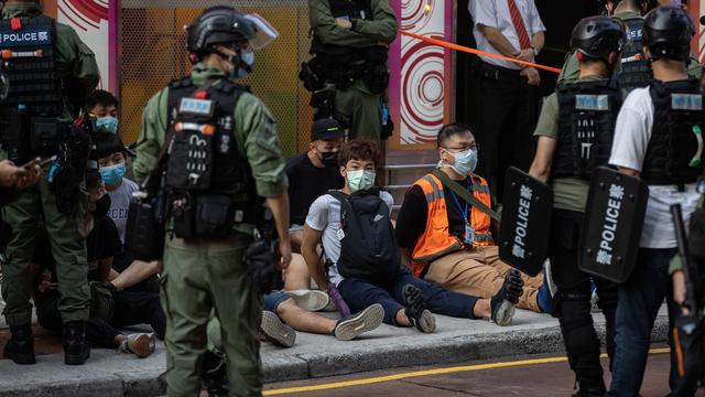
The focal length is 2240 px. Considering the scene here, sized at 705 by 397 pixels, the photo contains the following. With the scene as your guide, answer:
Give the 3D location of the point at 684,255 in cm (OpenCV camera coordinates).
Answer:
(143, 24, 966)

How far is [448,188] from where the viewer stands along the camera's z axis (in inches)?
613

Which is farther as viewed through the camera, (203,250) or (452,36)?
(452,36)

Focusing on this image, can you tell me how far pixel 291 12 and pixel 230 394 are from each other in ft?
30.1

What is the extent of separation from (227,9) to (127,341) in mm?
3264

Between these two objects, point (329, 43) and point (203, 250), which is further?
point (329, 43)

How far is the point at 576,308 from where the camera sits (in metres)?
11.3

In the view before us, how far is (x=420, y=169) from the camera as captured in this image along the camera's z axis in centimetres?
1954

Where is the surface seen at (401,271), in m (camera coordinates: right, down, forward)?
(0.33, 0.49, 14.99)

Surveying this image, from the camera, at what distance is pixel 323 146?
53.2 feet

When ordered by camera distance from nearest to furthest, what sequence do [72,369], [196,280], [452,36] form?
[196,280], [72,369], [452,36]

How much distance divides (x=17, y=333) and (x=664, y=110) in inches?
162

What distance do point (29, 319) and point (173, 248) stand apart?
2.88 metres

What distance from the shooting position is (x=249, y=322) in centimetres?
1007

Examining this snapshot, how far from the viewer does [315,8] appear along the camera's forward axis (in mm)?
17432

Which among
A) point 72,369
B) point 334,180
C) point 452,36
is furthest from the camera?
point 452,36

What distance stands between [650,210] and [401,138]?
8878 mm

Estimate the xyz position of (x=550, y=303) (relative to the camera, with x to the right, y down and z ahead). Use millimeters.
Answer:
(1311, 697, 14875)

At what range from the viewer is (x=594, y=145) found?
11.2 m

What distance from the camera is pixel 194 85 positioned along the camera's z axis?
396 inches

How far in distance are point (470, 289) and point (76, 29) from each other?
388 centimetres

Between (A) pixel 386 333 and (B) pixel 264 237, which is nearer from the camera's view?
(B) pixel 264 237

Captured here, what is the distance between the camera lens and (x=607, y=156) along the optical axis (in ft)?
36.7
